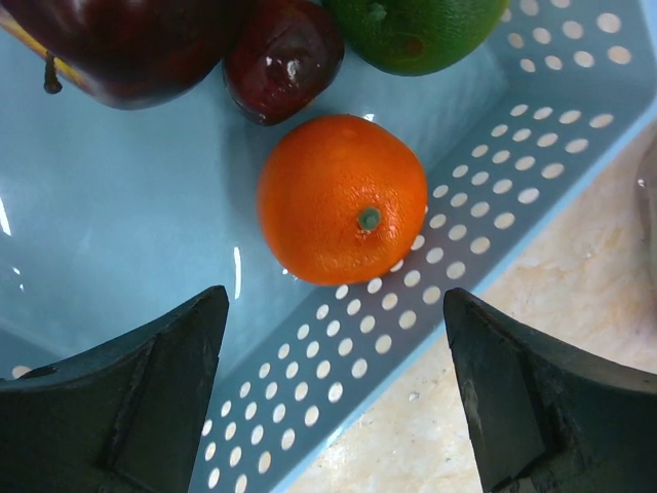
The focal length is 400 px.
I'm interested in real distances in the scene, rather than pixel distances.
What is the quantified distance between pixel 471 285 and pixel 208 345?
0.10 meters

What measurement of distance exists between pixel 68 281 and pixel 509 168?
0.704ft

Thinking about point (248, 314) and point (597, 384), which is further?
point (248, 314)

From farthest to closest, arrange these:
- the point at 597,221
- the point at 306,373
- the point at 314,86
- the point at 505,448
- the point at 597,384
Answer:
the point at 597,221 > the point at 306,373 > the point at 314,86 > the point at 505,448 > the point at 597,384

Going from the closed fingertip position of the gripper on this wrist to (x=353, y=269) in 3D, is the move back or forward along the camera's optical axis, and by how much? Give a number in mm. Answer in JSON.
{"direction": "forward", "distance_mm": 20}

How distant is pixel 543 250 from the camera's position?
285 mm

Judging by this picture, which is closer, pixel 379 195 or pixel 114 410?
pixel 114 410

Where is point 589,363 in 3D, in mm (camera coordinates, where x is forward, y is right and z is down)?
(79, 51, 23)

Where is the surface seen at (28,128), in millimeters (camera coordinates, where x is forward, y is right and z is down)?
(160, -123, -48)

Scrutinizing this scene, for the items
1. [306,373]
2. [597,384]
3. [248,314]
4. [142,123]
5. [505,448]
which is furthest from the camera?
[248,314]

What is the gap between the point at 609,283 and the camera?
0.32 metres

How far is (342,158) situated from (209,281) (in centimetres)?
10.0

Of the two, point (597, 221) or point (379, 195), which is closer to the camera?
point (379, 195)

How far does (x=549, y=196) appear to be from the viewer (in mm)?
164

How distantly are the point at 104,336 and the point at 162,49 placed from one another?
0.491 ft

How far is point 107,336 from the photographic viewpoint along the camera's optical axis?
0.20 m

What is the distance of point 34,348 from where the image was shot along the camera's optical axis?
186 mm

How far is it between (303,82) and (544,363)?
4.72 inches

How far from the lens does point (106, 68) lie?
0.11m

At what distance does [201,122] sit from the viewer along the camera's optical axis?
0.590 ft

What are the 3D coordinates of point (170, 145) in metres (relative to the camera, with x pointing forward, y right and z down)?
(0.179, -0.073, -0.046)

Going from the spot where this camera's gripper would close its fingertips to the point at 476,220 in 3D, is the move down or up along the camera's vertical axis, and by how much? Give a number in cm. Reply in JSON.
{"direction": "up", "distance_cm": 3.1}

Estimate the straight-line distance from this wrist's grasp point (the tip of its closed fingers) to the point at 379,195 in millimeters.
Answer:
44

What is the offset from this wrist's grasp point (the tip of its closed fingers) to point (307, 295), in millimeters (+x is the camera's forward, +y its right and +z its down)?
(80, -16, 8)

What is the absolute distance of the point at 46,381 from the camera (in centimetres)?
6.7

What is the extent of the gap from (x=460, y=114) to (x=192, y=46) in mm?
153

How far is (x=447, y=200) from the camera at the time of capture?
0.20 metres
